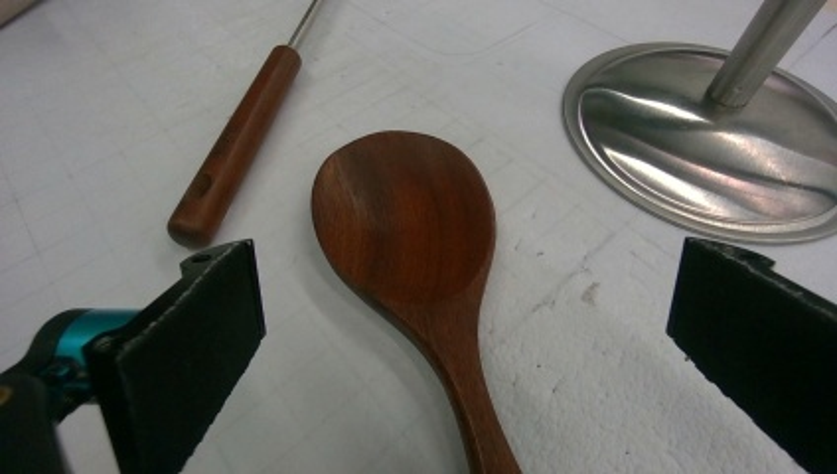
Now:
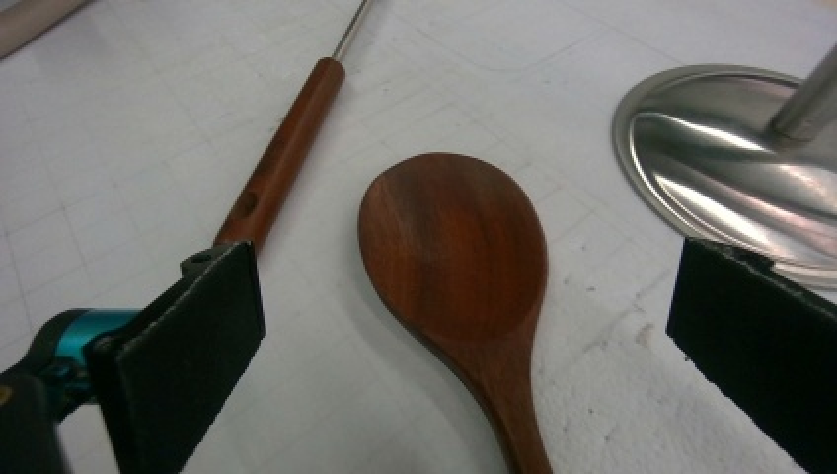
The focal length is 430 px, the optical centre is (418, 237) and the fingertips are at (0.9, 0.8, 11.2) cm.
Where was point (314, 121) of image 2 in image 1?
[270, 106]
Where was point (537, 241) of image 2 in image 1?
[487, 211]
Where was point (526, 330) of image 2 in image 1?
[473, 292]
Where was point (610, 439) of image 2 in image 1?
[557, 390]
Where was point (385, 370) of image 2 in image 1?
[340, 337]
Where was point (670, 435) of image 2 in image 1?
[613, 383]
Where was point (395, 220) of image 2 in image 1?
[349, 195]
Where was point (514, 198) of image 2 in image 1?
[465, 172]
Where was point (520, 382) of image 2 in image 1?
[466, 338]
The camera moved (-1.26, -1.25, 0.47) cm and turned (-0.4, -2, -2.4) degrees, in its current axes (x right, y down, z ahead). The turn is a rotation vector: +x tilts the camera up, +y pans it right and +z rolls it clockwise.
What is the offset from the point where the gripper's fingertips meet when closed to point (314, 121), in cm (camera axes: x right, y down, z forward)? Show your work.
Match in image 1: (270, 106)
Lens distortion: small
Without the rotation = (270, 106) rotated by (0.4, 2, 2.4) degrees = (292, 98)
Disparity in y = 98 − 121 = -23 px
Pixels from centre = 98 − 237 = -139 px
Depth = (focal length × move down − pixels from centre × move ahead) / disparity = (430 × (-1.25) − (-139) × 0.47) / (-23) = (-537.5 − (-65.33)) / (-23) = -472.17 / (-23) = 20.5 cm
Right of the camera = (x − centre x) × depth / focal length = (314 − 418) × 20.5 / 430 = -5.0 cm
Down from the camera = (y − centre y) × depth / focal length = (121 − 237) × 20.5 / 430 = -5.5 cm
Offset = (right, down, depth) − fingertips = (-5.0, -5.5, 20.5) − (0.9, 0.8, 11.2) = (-5.9, -6.3, 9.3) cm
If I closed now, would that point be between the fingertips? no
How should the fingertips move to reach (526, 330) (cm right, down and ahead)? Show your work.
Match in image 1: (473, 292)
Lens distortion: small
Without the rotation = (473, 292) rotated by (0.4, 2, 2.4) degrees = (486, 292)
Disparity in x = 486 − 526 = -40 px
Pixels from centre = 486 − 418 = 68 px
Depth = (focal length × move right − pixels from centre × move ahead) / disparity = (430 × (-1.26) − 68 × 0.47) / (-40) = (-541.8 − 31.96) / (-40) = -573.76 / (-40) = 14.3 cm
Right of the camera = (x − centre x) × depth / focal length = (526 − 418) × 14.3 / 430 = 3.6 cm
Down from the camera = (y − centre y) × depth / focal length = (330 − 237) × 14.3 / 430 = 3.1 cm
Offset = (right, down, depth) − fingertips = (3.6, 3.1, 14.3) − (0.9, 0.8, 11.2) = (2.7, 2.3, 3.1) cm
If I closed now, would that point be between the fingertips? no
